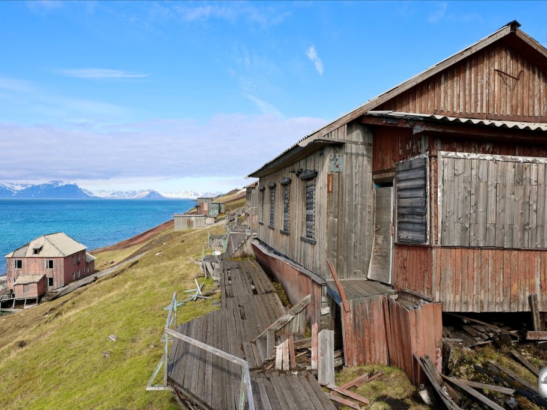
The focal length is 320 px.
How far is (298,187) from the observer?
11487mm

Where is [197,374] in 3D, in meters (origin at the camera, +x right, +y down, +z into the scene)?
(-1.67, 3.72, 6.92)

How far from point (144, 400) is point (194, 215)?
1838 inches

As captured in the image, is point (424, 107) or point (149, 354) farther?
point (149, 354)

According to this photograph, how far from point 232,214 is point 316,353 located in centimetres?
4256

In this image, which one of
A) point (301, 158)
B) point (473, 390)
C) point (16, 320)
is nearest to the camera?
point (473, 390)

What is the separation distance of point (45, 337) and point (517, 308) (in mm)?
22737

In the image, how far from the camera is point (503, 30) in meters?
8.64

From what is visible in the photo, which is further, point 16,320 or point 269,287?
point 16,320

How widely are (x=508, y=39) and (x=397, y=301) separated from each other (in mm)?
8015

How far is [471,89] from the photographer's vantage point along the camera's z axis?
29.8ft

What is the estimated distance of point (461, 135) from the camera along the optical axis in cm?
695

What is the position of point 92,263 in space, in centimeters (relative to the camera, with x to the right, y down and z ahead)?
(-2631, 858, 4569)

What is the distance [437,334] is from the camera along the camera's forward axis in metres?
6.65

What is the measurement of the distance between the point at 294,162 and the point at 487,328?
25.2 ft

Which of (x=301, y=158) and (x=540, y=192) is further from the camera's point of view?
(x=301, y=158)

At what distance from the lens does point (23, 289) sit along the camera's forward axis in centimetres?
3425

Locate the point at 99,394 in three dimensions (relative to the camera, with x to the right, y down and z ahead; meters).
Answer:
(-5.68, 6.19, 10.28)

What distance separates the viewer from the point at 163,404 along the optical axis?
27.9ft

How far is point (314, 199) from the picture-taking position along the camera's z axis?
31.8 feet

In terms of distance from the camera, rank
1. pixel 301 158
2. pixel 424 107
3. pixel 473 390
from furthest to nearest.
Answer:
pixel 301 158
pixel 424 107
pixel 473 390

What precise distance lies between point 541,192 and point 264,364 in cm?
735

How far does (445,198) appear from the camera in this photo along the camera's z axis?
703 centimetres
